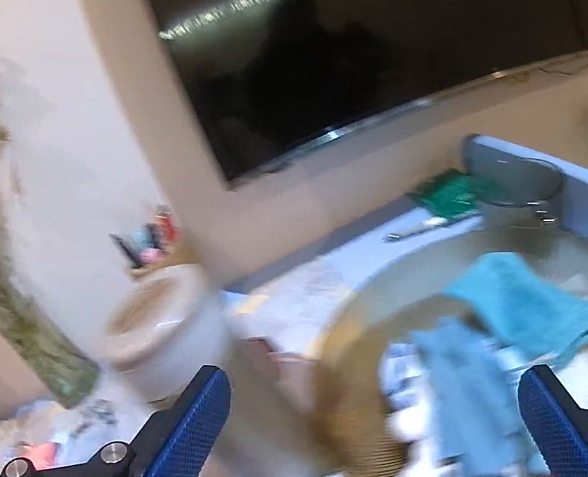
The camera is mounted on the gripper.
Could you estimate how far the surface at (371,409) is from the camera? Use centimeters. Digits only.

28.7

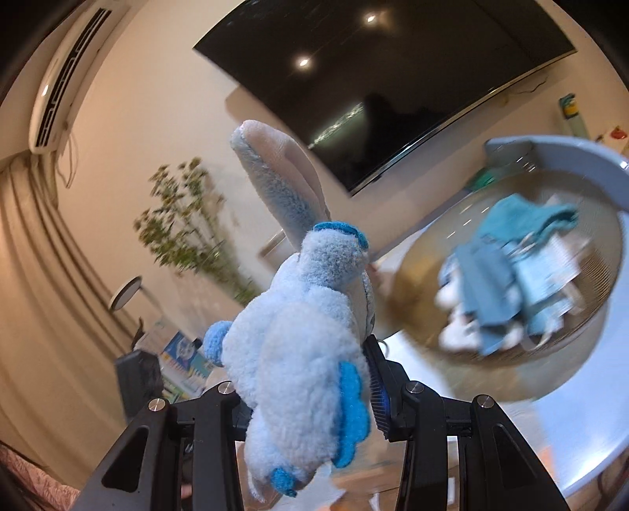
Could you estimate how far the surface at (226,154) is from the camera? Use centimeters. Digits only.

54.0

